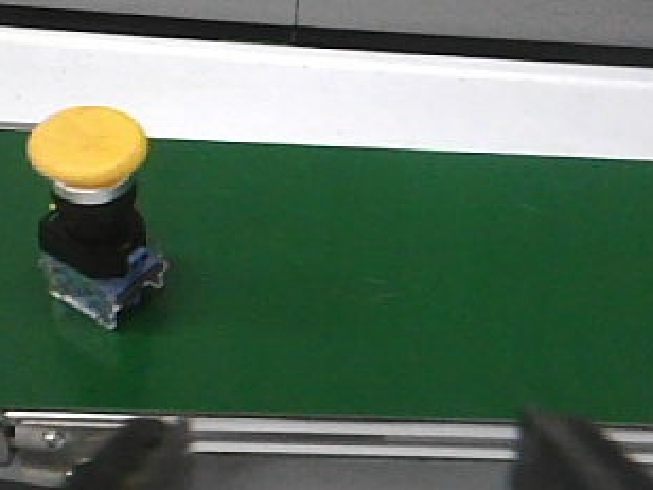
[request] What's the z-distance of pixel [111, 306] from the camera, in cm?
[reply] 37.3 cm
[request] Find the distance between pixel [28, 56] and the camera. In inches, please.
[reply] 23.9 in
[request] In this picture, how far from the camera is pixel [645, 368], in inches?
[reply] 15.2 in
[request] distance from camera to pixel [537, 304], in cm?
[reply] 40.6 cm
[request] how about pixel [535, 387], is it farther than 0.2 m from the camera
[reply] Yes
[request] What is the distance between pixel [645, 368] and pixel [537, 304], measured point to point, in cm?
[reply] 4.7 cm
